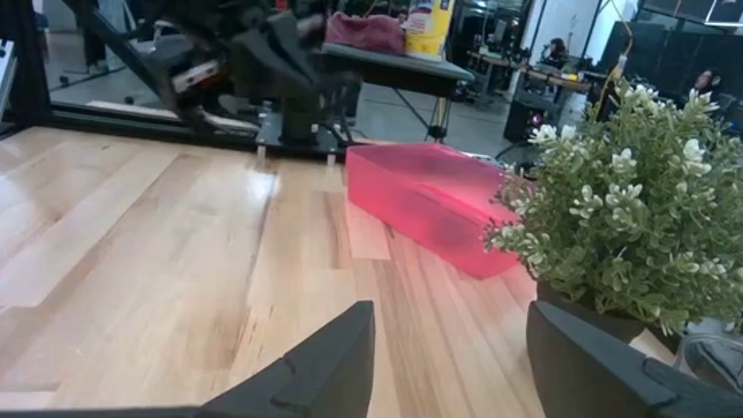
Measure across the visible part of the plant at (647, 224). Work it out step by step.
Real size ≈ 12.9 cm
Endpoints: (622, 313), (680, 109)
Size in the image = √((680 - 622)² + (313 - 109)²) = 212 px
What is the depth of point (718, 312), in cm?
25.8
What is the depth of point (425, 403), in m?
0.30
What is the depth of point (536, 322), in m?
0.10
